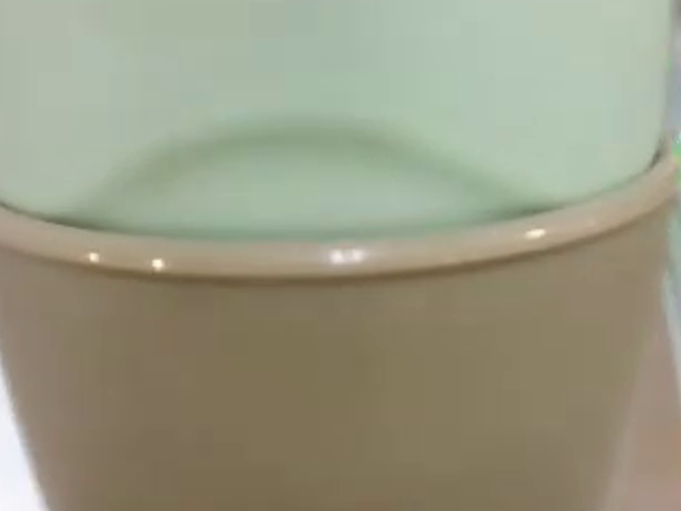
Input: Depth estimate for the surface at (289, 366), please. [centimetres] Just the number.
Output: 6.2
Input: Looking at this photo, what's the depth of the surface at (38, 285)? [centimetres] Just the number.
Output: 6.5
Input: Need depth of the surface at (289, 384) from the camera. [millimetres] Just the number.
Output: 62
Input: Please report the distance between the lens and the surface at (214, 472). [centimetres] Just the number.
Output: 6.7
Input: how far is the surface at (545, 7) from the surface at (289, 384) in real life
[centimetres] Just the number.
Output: 3.5
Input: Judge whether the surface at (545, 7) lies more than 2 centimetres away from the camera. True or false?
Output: True.
